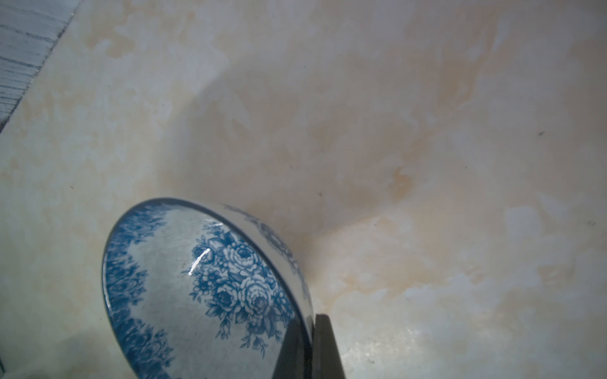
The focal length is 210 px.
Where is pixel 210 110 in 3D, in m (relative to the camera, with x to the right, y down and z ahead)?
(-0.061, -0.055, 0.143)

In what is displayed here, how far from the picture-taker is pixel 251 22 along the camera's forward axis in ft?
0.408

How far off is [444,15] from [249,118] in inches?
4.31

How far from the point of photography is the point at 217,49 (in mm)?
134

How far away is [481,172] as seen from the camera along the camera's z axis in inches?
4.03

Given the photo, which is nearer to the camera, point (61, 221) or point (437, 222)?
point (437, 222)

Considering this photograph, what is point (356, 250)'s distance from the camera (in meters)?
0.128

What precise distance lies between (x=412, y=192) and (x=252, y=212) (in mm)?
99

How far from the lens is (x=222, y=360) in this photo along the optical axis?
4.68 inches

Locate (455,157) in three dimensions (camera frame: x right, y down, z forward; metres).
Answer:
(0.076, -0.018, 0.105)

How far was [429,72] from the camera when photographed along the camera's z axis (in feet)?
0.335

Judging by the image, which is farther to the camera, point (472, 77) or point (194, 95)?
point (194, 95)

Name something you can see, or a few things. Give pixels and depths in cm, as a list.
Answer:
- blue-white floral bowl [204, 288]: 13.1 cm

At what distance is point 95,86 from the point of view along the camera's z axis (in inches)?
6.83

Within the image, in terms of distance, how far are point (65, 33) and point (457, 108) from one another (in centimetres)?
29.1

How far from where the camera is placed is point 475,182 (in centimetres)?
10.4

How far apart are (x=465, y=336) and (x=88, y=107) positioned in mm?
313

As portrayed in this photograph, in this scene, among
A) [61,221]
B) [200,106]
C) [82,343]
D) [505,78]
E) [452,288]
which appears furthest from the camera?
[82,343]
